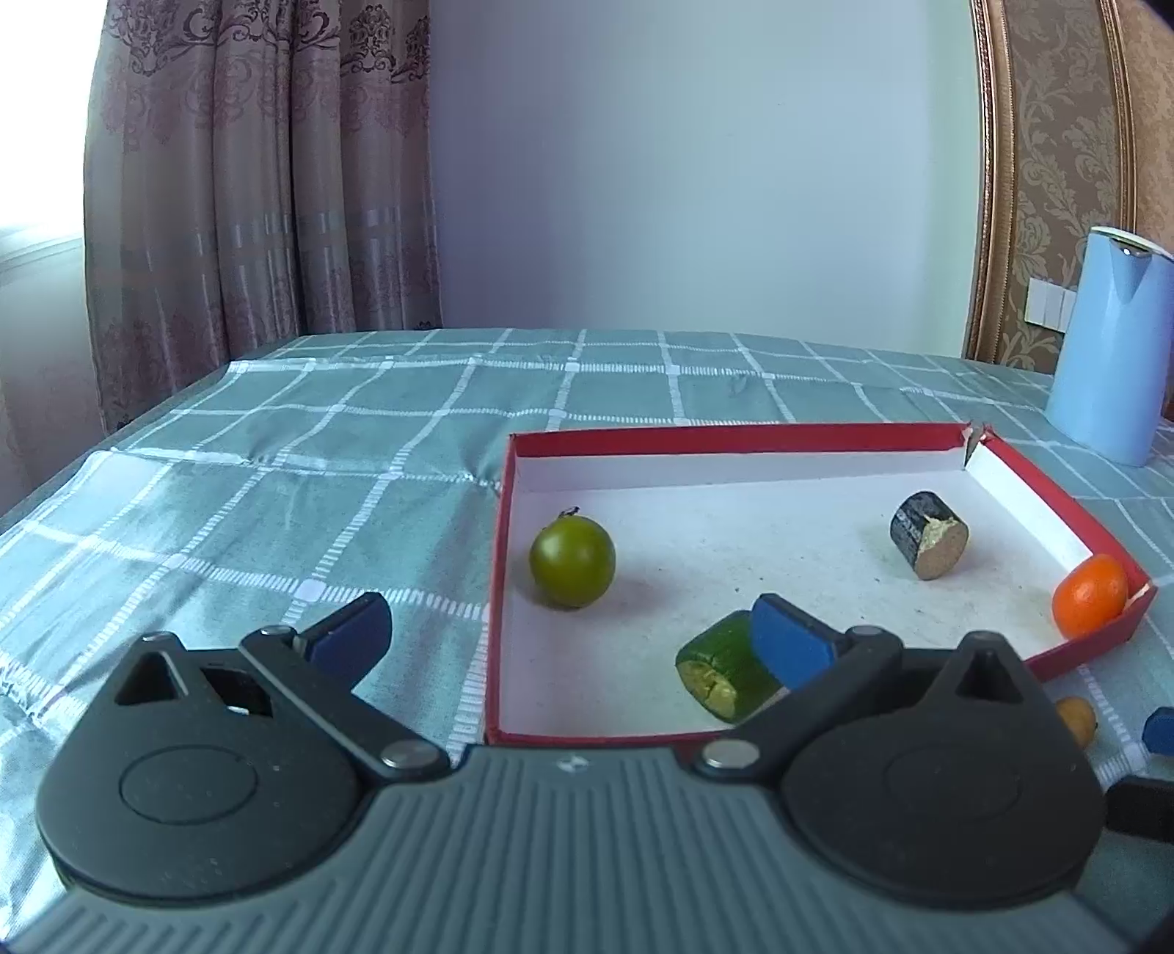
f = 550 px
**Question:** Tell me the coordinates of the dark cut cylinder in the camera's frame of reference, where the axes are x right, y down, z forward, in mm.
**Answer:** (165, 31, 215)

